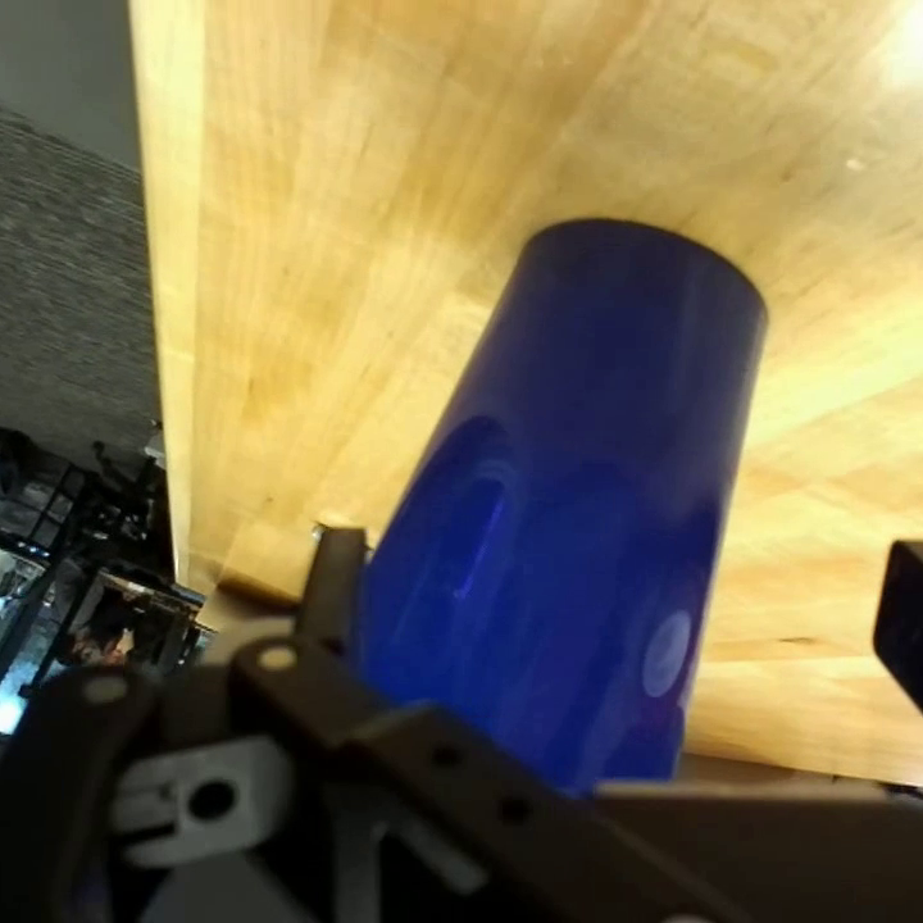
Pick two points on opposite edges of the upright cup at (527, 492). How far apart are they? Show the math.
Real size ≈ 6.5 cm
Edge pixels: (417, 470), (720, 531)
Size in the image = √((720 - 417)² + (531 - 470)²) = 309 px
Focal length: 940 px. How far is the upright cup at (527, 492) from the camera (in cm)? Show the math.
Depth = focal length × real size / size in the image = 940 × 6.5 / 309 = 19.8 cm
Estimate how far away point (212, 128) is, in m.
0.241
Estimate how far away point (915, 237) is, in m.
0.184
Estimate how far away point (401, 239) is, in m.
0.257
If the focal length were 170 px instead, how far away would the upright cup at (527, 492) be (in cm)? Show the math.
Depth = focal length × real size / size in the image = 170 × 6.5 / 309 = 3.6 cm
